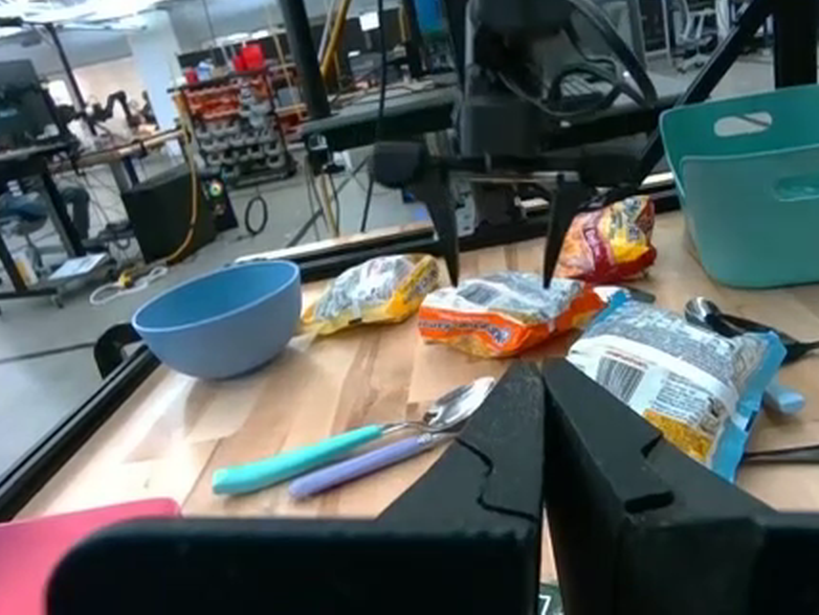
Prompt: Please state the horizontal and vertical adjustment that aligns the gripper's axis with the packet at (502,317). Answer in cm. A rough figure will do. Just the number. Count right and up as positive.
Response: 1, -13

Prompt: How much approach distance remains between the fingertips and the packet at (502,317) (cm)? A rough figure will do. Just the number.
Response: 33

